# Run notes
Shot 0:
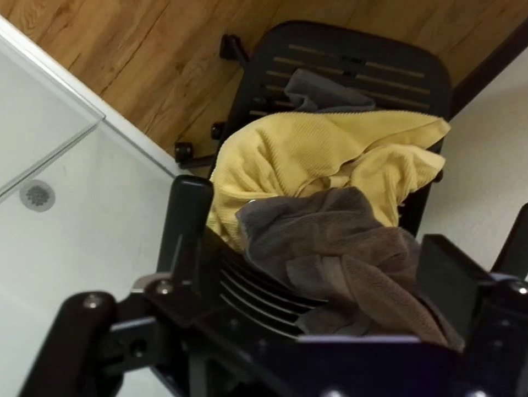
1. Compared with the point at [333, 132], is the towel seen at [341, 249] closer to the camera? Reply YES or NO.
YES
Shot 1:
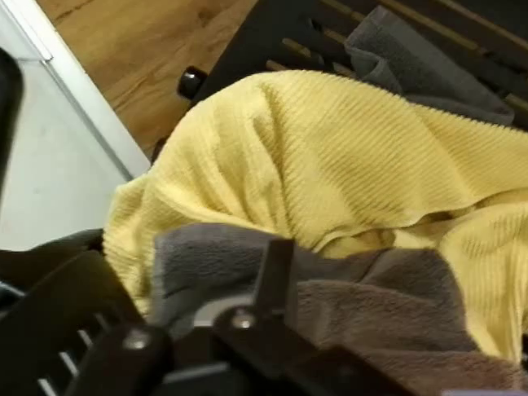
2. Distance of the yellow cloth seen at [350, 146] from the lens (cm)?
Its depth is about 52.5cm.
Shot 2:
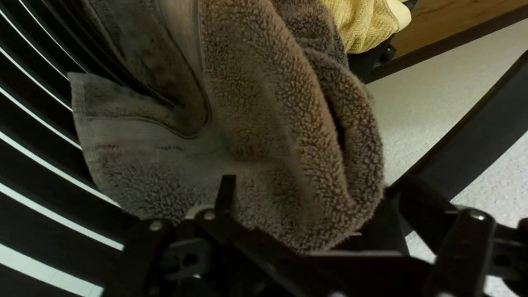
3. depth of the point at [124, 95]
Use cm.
Roughly 25.5cm from the viewpoint.
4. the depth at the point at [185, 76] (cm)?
Somewhere near 26.4cm.
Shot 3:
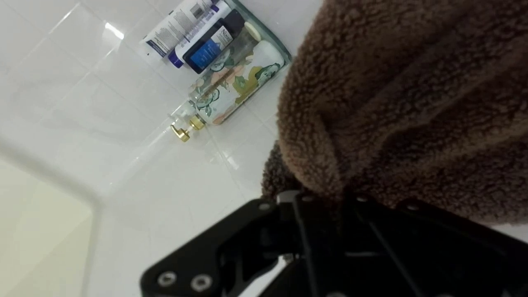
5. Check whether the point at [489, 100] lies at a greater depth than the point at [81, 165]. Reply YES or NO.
NO
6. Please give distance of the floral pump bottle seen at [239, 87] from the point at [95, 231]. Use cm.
My estimate is 53.2cm.
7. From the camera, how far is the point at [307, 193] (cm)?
Maybe 13.4cm.
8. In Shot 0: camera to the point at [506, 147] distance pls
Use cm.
Depth: 101.8cm.
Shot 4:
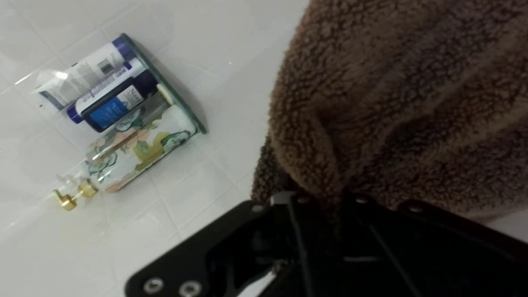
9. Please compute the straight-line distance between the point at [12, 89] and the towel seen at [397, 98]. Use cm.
Roughly 77.5cm.
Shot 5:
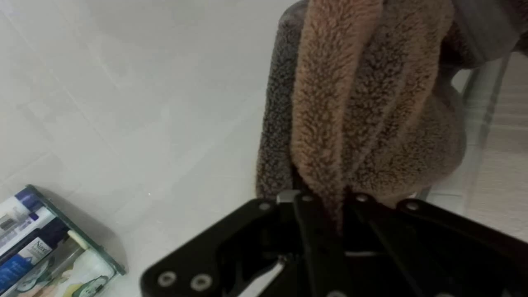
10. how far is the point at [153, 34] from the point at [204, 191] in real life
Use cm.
47.9cm
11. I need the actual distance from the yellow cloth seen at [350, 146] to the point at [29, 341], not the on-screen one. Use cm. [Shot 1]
Straight line: 28.8cm.
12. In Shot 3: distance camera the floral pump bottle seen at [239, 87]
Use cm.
Around 68.9cm.
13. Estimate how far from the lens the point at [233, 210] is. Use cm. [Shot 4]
About 11.9cm.
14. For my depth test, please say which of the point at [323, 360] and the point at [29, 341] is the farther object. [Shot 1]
The point at [29, 341].
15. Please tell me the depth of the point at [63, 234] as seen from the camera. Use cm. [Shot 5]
It's 64.9cm away.
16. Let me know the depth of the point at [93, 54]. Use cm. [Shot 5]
About 77.1cm.
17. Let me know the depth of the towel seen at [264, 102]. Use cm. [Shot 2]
About 20.1cm from the camera.
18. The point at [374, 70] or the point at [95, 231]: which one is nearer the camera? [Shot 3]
I'd say the point at [374, 70].
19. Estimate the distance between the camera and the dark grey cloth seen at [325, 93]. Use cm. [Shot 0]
79.3cm or so.
